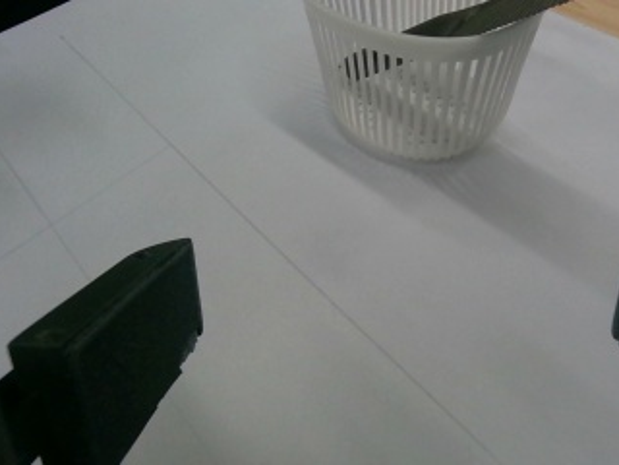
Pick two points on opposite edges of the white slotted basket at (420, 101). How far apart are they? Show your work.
Real span ≈ 11.5 cm
Edge pixels: (324, 80), (517, 80)
Span in pixels = 517 - 324 = 193 px
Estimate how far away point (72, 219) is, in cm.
27.3
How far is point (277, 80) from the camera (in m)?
0.33
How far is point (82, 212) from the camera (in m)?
0.28
